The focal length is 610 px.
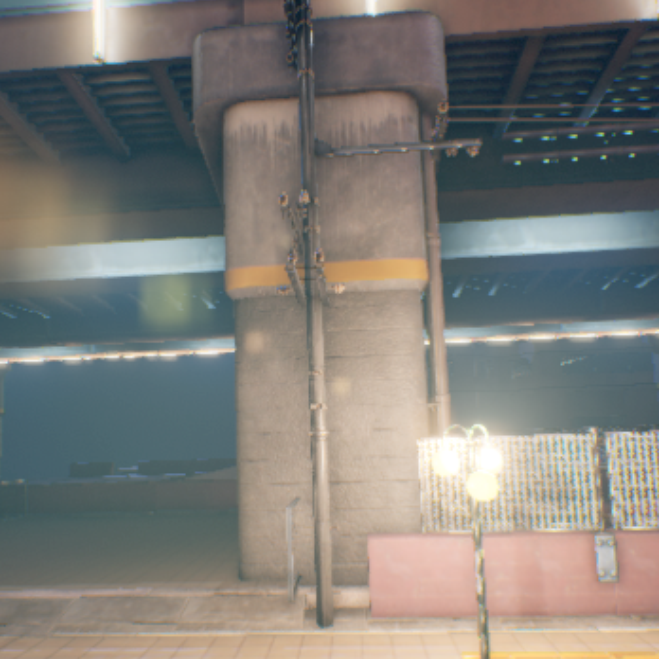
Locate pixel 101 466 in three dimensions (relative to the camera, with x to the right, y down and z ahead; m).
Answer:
(-15.69, 9.49, 40.33)

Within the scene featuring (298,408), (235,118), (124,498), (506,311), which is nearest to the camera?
(298,408)

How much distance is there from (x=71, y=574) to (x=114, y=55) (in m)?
9.34

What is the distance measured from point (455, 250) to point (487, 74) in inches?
292

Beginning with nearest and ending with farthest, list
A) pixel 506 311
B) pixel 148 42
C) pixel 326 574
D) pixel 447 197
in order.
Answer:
pixel 326 574
pixel 148 42
pixel 447 197
pixel 506 311

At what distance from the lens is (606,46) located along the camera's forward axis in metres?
12.3

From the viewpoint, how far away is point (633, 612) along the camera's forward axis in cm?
740

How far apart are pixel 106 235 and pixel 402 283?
964 centimetres

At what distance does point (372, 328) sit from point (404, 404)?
4.25 ft

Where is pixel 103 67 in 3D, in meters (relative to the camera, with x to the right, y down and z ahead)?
(-4.25, -4.86, 11.48)

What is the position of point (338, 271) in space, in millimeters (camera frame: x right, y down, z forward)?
(114, -891, 9789)

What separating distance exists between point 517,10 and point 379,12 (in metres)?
2.43

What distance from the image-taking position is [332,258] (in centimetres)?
983

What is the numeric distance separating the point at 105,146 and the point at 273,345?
26.3 ft

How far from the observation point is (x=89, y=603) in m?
7.91

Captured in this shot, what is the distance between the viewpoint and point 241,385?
31.7ft

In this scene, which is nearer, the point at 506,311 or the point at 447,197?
the point at 447,197

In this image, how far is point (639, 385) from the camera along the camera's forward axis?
50417 millimetres

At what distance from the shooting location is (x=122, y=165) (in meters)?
14.8

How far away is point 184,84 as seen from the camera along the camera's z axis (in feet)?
41.6

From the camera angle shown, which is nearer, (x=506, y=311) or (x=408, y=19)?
(x=408, y=19)

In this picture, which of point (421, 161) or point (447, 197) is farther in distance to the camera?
point (447, 197)

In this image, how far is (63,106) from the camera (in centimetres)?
1311
